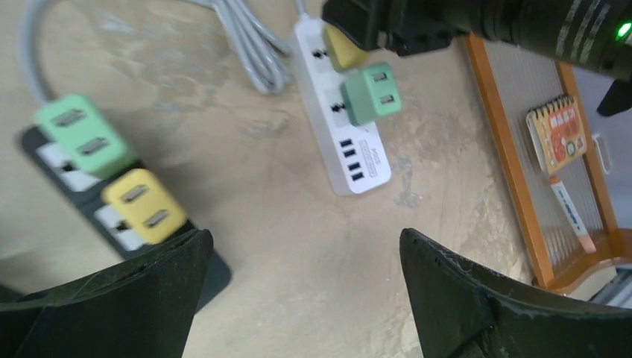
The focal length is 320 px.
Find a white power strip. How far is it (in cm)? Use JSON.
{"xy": [352, 147], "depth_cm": 28.5}
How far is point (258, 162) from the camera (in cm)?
28.1
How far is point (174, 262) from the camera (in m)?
0.111
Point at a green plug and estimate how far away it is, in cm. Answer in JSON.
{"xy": [370, 89], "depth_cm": 24.3}
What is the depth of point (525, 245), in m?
0.418
